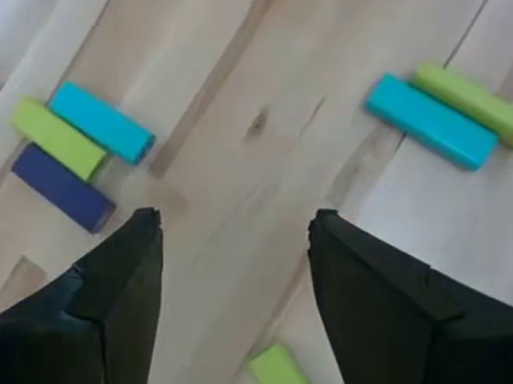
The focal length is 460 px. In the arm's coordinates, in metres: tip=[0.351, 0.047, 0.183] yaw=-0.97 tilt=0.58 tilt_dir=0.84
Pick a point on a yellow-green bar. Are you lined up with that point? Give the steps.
Yellow-green bar: at (281, 369)
Spot straight below the gripper: (258, 240)
Error right in the picture ≈ 0.011 m
Error up in the picture ≈ -0.076 m
Picture right, in the arm's axes = (cos(yaw), sin(yaw)) = (cos(-0.97), sin(-0.97)) = (0.565, -0.825)
Picture up, in the arm's axes = (-sin(yaw), cos(yaw)) = (0.825, 0.565)
Move = error right × picture right + error up × picture up = 0.011 × (0.565, -0.825) + (-0.076) × (0.825, 0.565) = (-0.056, -0.052) m
Target = tip + move = (0.351, 0.047) + (-0.056, -0.052) = (0.295, -0.005) m
Length of the move = √((-0.056)² + (-0.052)²) = 0.076 m
Lined up (within 0.02 m)? 0.076 ≥ 0.02, so no
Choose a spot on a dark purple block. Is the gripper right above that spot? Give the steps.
Dark purple block: at (80, 200)
Spot straight below the gripper: (258, 240)
Error right in the picture ≈ -0.117 m
Error up in the picture ≈ 0.027 m
Picture right, in the arm's axes = (cos(yaw), sin(yaw)) = (cos(-0.97), sin(-0.97)) = (0.565, -0.825)
Picture up, in the arm's axes = (-sin(yaw), cos(yaw)) = (0.825, 0.565)
Move = error right × picture right + error up × picture up = -0.117 × (0.565, -0.825) + 0.027 × (0.825, 0.565) = (-0.044, 0.112) m
Target = tip + move = (0.351, 0.047) + (-0.044, 0.112) = (0.307, 0.159) m
Length of the move = √((-0.044)² + 0.112²) = 0.120 m
Lined up (within 0.02 m)? 0.120 ≥ 0.02, so no
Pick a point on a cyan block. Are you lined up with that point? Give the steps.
Cyan block: at (435, 123)
Spot straight below the gripper: (258, 240)
Error right in the picture ≈ 0.108 m
Error up in the picture ≈ 0.068 m
Picture right, in the arm's axes = (cos(yaw), sin(yaw)) = (cos(-0.97), sin(-0.97)) = (0.565, -0.825)
Picture up, in the arm's axes = (-sin(yaw), cos(yaw)) = (0.825, 0.565)
Move = error right × picture right + error up × picture up = 0.108 × (0.565, -0.825) + 0.068 × (0.825, 0.565) = (0.117, -0.051) m
Target = tip + move = (0.351, 0.047) + (0.117, -0.051) = (0.468, -0.004) m
Length of the move = √(0.117² + (-0.051)²) = 0.128 m
Lined up (within 0.02 m)? 0.128 ≥ 0.02, so no
